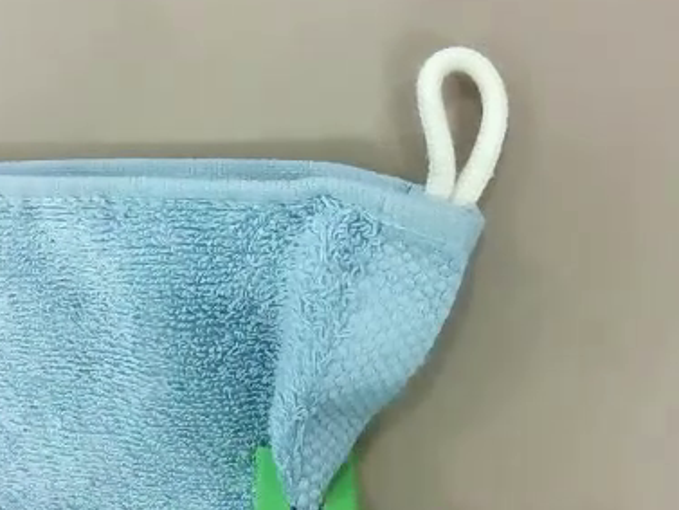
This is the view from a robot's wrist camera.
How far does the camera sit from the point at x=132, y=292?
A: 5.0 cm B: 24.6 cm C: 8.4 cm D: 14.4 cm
D
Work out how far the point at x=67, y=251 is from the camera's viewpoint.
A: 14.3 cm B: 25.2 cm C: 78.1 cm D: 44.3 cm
A
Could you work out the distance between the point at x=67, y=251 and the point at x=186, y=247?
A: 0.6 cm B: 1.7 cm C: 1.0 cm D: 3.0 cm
D
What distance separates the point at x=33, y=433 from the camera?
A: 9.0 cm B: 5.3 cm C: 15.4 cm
C
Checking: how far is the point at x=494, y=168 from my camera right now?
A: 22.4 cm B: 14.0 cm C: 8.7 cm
B
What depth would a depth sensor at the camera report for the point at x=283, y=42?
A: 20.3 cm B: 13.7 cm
B
